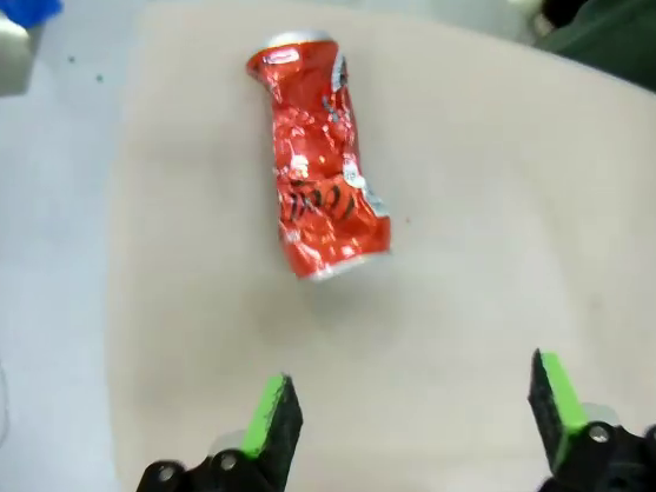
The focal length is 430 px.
> Check whether the distance from the camera to the spot at pixel column 299, row 323 exceeds 100 mm.
Yes
> Are the camera and the spot at pixel column 456, row 373 separated by more than 500 mm?
No
> Work out how far the spot at pixel column 406, row 440 is from the camera's viewpoint. Use mm.
247 mm or so.
> Checking: how far is the spot at pixel column 459, row 210 from my camera right now (mm)?
About 244 mm.
> What is the distance between the camera and the spot at pixel column 494, row 260 (mm)?
Approximately 246 mm.
> Give me the range from the camera to the spot at pixel column 100, row 60. Use mm.
Depth: 987 mm.
> In this picture, how far from the camera is the spot at pixel column 128, row 430 (mm)?
It's roughly 237 mm from the lens.
> Find the real distance, not the image one, between the spot at pixel column 459, row 210 and the spot at pixel column 100, row 60. Use mm.
The distance is about 1135 mm.
